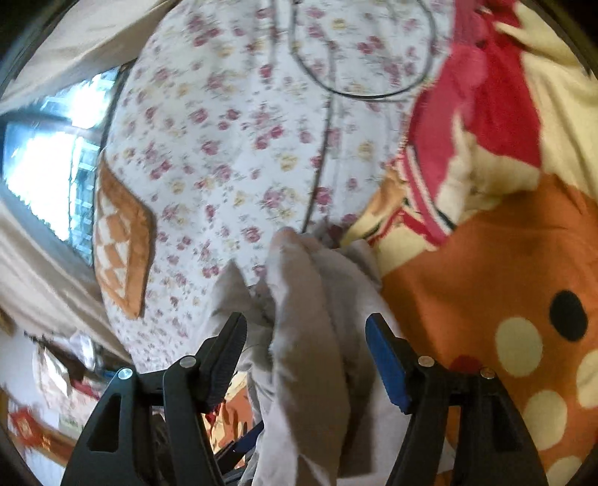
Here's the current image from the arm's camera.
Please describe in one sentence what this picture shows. The picture shows a two-fingered black gripper at a piece of grey fabric, with a white flower-printed sheet, a black cable, an orange spotted textile and a bright window in view.
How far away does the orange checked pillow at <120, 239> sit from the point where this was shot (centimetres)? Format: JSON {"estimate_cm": 40.3}
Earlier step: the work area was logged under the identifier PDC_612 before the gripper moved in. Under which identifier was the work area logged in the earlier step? PDC_612
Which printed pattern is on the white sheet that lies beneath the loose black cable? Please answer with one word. Floral
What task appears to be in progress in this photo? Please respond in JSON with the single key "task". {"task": "handling a grey cloth on a bed"}
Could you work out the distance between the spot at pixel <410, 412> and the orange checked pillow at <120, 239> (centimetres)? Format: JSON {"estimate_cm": 57.6}
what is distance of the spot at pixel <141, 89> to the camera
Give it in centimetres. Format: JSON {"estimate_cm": 25.9}
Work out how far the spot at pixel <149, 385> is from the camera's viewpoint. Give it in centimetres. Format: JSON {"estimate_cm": 6.0}
